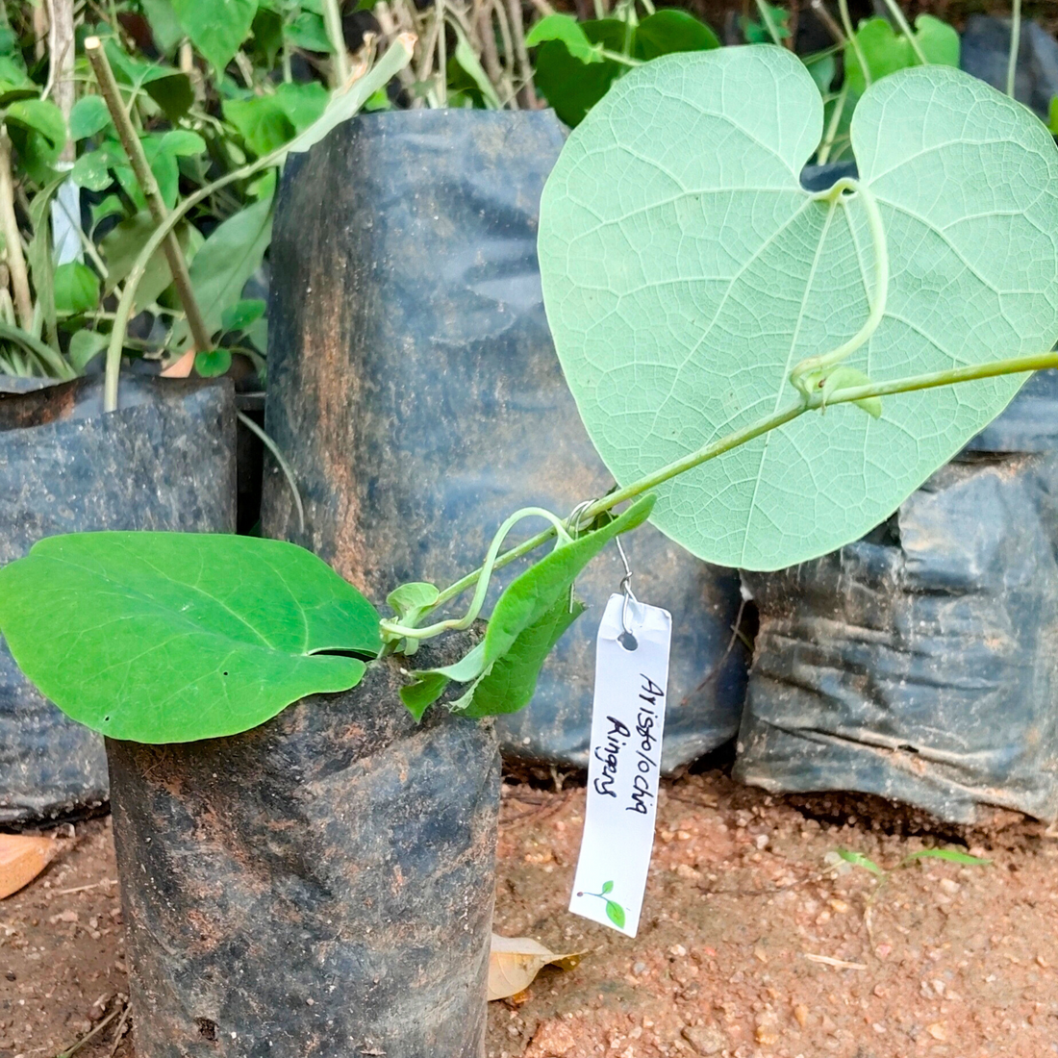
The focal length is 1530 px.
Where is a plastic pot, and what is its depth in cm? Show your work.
Pixel: (459, 401)
Edge pixels: (327, 141), (666, 766)
Apparent size = √((666 − 327)² + (766 − 141)²) = 711 px
Real size ≈ 28.4 cm
Distance from the camera = focal length × real size ÷ apparent size = 1530 × 28.4 ÷ 711 = 61.1 cm
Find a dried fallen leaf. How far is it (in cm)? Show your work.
Pixel: (520, 964)
Edge pixels: (489, 972), (582, 951)
Apparent size = √((582 − 489)² + (972 − 951)²) = 95 px
Real size ≈ 3.2 cm
Distance from the camera = focal length × real size ÷ apparent size = 1530 × 3.2 ÷ 95 = 51.5 cm
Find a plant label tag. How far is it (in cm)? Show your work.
Pixel: (623, 763)
Edge pixels: (607, 924), (639, 604)
Apparent size = √((639 − 607)² + (924 − 604)²) = 322 px
Real size ≈ 9.8 cm
Distance from the camera = focal length × real size ÷ apparent size = 1530 × 9.8 ÷ 322 = 46.6 cm
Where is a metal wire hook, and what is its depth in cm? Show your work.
Pixel: (625, 590)
Edge pixels: (619, 537), (633, 648)
Apparent size = √((633 − 619)² + (648 − 537)²) = 112 px
Real size ≈ 3.4 cm
Distance from the camera = focal length × real size ÷ apparent size = 1530 × 3.4 ÷ 112 = 46.4 cm
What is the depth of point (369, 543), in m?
0.62
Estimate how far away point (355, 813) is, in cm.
40.5
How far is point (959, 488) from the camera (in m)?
0.57
